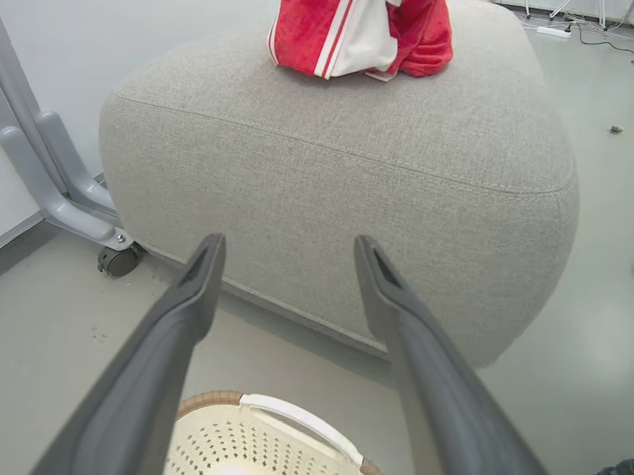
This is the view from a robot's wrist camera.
d_depth(pixel column 45, row 214, pixel column 498, row 299) = 236 millimeters.
farther item, pixel column 605, row 201 vs pixel column 329, row 159 = Pixel column 605, row 201.
which nearer pixel column 450, row 117 or pixel column 603, row 181 = Pixel column 450, row 117.
pixel column 45, row 214–pixel column 450, row 117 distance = 667 millimeters.
pixel column 605, row 201 to pixel column 603, row 181 straight line = 101 millimeters.
distance from camera to pixel column 621, row 388 = 497 millimeters.
